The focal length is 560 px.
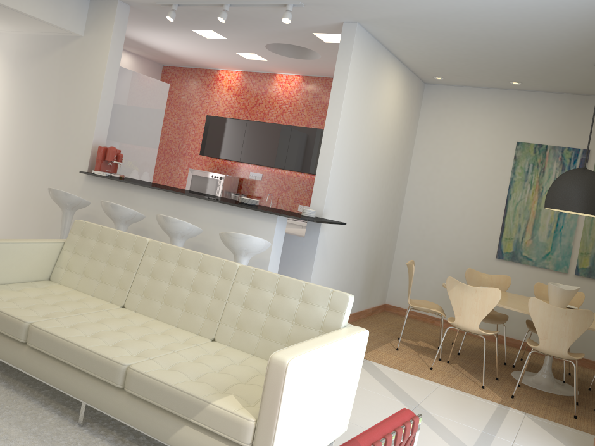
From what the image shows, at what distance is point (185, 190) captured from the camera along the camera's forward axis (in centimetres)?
612

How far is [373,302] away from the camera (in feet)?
24.3

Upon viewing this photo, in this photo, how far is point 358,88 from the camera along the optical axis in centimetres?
577

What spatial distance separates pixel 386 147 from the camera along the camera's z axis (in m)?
6.78

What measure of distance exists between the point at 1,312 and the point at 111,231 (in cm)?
99

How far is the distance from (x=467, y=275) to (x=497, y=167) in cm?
159

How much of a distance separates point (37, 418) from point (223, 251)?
2.54m

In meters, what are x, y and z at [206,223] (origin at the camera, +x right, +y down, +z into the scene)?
(-0.89, 0.00, 5.49)

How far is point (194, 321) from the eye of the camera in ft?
11.8

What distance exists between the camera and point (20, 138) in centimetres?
688

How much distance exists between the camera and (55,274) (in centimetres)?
423

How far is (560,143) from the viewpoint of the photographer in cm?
685

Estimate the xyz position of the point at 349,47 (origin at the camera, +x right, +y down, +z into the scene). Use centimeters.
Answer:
(52, -176, 550)

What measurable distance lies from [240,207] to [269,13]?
2083 mm

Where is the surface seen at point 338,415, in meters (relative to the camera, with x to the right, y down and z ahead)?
(0.22, 1.04, 3.10)

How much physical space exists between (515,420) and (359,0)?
12.1ft

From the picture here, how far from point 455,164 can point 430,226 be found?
2.93 feet

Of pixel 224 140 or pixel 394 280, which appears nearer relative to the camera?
pixel 394 280

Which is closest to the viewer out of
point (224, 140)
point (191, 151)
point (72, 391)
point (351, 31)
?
point (72, 391)

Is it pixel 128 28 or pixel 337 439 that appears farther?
pixel 128 28

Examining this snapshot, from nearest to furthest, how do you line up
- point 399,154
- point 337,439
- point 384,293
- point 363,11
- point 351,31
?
point 337,439
point 363,11
point 351,31
point 399,154
point 384,293

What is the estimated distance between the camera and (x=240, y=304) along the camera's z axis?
11.6 feet

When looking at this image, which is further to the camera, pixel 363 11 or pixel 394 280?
pixel 394 280
